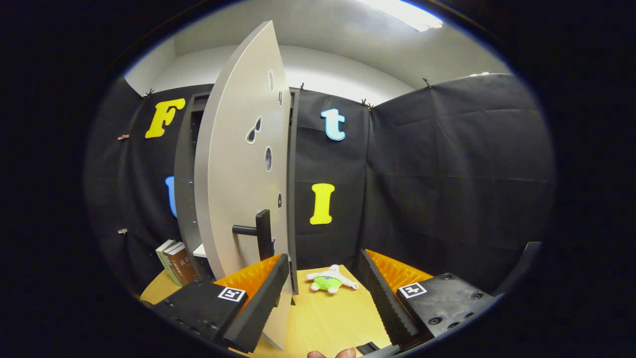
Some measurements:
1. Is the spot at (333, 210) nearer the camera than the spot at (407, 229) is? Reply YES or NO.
NO
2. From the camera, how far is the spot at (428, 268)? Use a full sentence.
The distance from the camera to the spot at (428, 268) comes out to 654 millimetres.
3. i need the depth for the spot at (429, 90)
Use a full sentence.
The spot at (429, 90) lies at roughly 562 millimetres from the camera.
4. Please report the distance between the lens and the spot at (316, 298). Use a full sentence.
From the lens, the spot at (316, 298) is about 685 millimetres away.
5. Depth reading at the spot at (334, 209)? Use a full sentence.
The estimated depth of the spot at (334, 209) from the camera is 1146 millimetres.
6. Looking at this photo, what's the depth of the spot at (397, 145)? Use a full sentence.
From the lens, the spot at (397, 145) is about 908 millimetres away.
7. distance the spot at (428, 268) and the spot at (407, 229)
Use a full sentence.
As the crow flies, the spot at (428, 268) to the spot at (407, 229) is 312 millimetres.
